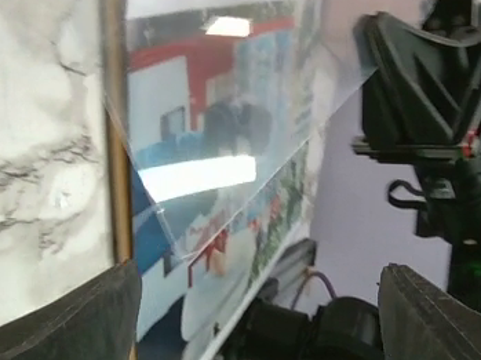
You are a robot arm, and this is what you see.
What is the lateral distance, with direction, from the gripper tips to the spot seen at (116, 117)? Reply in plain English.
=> The lateral offset of the spot seen at (116, 117) from the gripper fingertips is 78 mm to the left.
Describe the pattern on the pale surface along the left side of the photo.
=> It is white with irregular grey, marble-like veining.
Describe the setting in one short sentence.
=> It is a blurry, close-up indoor view of a glossy, colourful picture beside a pale veined surface, with black equipment on the right.
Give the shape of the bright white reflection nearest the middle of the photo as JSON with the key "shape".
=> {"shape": "elongated rectangle"}
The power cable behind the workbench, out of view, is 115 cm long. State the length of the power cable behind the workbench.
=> 115 cm
